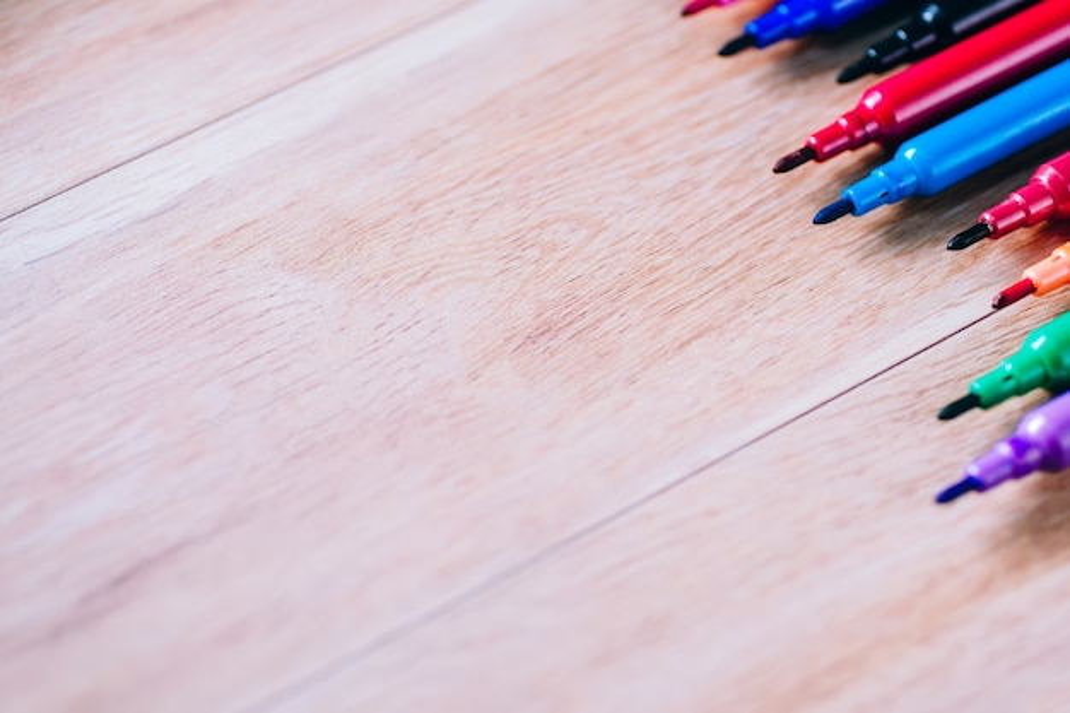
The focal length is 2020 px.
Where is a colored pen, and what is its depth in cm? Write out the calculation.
Location: (1024, 206)
Opposite edges: (947, 248), (1069, 176)
Span in pixels = sqrt((1069 - 947)^2 + (248 - 176)^2) = 142 px
Real span: about 2.6 cm
Distance from the camera = focal length * real span / span in pixels = 2020 * 2.6 / 142 = 37.0 cm
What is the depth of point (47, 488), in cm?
35.6
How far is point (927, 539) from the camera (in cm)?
34.4
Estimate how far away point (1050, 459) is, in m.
0.339
